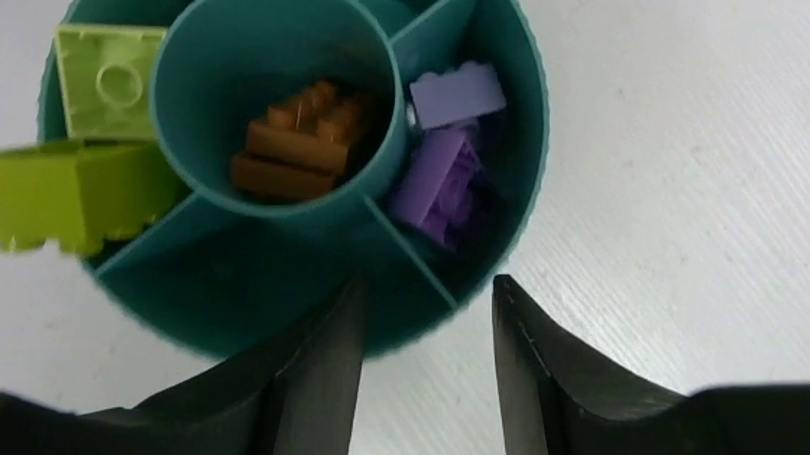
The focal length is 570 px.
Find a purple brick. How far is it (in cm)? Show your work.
Pixel: (463, 94)
Opposite edges: (414, 106), (498, 82)
Span in pixels = √((498 - 414)² + (106 - 82)²) = 87 px
Physical span ≈ 3.0 cm
Depth = focal length × physical span / span in pixels = 570 × 3.0 / 87 = 19.7 cm
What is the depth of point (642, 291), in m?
0.26
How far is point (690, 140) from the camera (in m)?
0.27
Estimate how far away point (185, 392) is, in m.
0.08
